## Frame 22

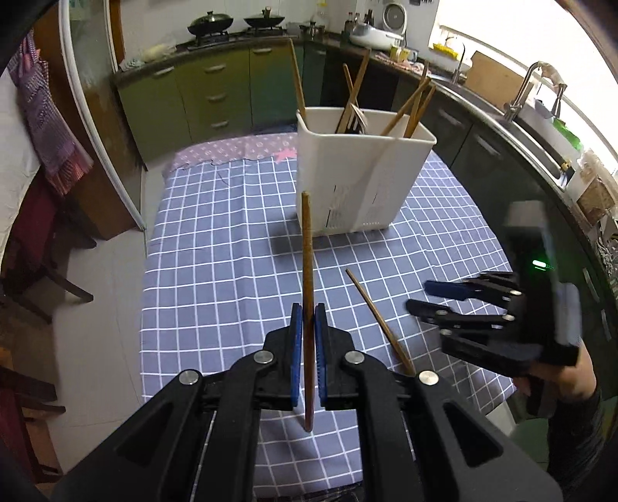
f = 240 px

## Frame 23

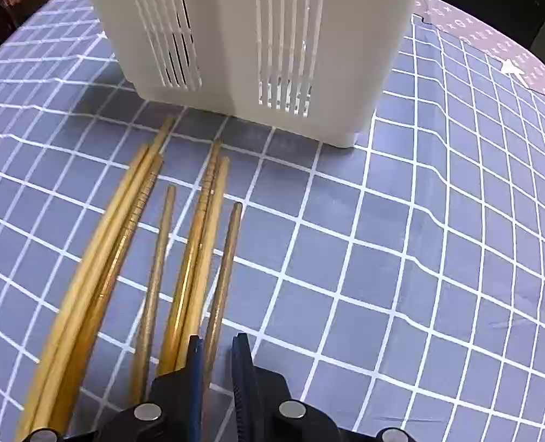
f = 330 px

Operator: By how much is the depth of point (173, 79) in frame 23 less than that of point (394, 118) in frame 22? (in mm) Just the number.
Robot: 28
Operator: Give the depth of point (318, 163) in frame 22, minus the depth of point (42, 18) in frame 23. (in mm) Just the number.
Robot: -37
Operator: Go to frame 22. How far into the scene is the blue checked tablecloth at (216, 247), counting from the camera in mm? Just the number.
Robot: 303
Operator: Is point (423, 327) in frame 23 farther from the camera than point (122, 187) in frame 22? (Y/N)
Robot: N
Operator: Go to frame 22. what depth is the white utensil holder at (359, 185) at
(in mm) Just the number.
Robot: 247
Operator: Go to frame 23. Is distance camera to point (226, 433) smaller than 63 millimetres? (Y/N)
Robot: N
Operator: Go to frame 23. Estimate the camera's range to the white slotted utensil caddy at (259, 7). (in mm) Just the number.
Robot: 108
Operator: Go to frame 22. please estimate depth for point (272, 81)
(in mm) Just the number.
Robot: 1355
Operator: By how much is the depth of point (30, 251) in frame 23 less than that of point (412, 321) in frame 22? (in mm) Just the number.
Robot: 124
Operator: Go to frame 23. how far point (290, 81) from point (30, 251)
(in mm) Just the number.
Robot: 155
